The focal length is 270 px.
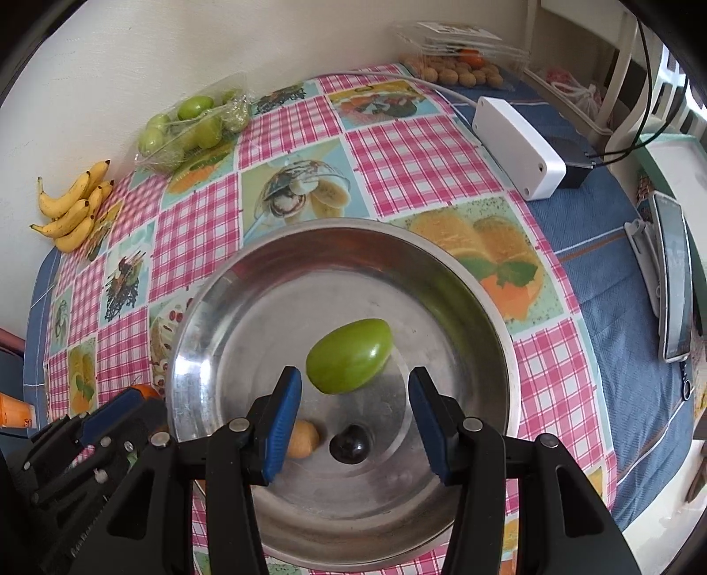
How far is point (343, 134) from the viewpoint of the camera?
25.3cm

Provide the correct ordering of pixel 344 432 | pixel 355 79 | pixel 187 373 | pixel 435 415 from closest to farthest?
pixel 435 415 < pixel 344 432 < pixel 187 373 < pixel 355 79

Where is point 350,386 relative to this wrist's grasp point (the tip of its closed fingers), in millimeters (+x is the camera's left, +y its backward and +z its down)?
(2, -26, 12)

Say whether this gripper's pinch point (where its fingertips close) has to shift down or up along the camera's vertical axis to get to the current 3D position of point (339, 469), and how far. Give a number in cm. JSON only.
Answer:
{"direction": "down", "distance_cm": 7.6}

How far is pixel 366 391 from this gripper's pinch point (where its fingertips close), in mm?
51

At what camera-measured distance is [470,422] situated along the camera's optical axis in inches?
2.92

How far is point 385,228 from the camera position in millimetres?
172

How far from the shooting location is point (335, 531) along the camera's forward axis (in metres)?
0.137

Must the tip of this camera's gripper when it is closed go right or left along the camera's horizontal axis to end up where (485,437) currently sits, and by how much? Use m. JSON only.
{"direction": "right", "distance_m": 0.038}

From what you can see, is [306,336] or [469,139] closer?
[306,336]

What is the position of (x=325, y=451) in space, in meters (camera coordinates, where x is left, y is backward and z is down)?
(0.018, -0.165, 0.100)

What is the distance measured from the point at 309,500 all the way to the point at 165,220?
331 mm

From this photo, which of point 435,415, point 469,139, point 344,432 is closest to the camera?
point 435,415

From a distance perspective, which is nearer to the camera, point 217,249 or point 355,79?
point 217,249

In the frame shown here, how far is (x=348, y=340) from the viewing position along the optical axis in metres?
0.153

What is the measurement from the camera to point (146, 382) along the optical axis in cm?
20.4

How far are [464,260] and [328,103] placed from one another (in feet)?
0.910

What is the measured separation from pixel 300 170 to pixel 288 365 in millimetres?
188

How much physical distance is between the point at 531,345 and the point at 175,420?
0.865 ft

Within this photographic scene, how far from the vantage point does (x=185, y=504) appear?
0.169ft

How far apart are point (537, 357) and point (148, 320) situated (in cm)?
34.9

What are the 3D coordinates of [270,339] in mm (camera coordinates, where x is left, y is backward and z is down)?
(61, -196, 27)

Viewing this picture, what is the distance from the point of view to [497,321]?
0.141 m

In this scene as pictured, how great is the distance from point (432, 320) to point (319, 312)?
0.080 meters

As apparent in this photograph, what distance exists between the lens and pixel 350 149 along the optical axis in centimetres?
24.5

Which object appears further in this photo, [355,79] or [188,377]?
[355,79]

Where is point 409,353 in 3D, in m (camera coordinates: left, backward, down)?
(-0.039, -0.177, 0.033)
